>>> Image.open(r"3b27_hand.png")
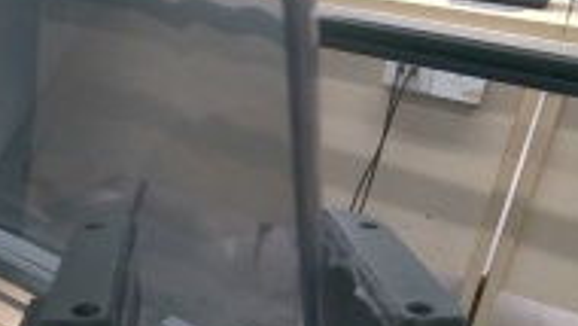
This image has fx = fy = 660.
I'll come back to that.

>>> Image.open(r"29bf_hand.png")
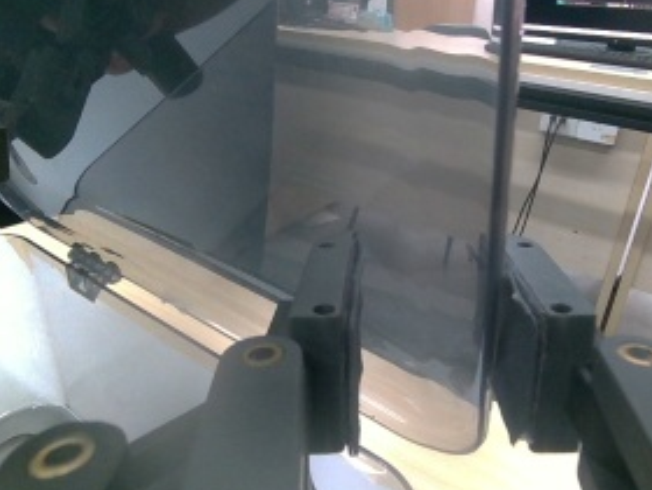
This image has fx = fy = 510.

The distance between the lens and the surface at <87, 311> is 0.22 m.
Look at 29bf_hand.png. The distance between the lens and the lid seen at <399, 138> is 0.09 m.
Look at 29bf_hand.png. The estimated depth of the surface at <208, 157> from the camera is 0.16 m.
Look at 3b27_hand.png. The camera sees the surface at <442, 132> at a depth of 1.27 m.
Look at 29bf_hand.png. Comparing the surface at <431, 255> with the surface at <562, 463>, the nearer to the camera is the surface at <431, 255>.
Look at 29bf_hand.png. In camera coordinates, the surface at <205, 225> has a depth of 0.17 m.
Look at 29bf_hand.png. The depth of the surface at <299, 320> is 0.07 m.
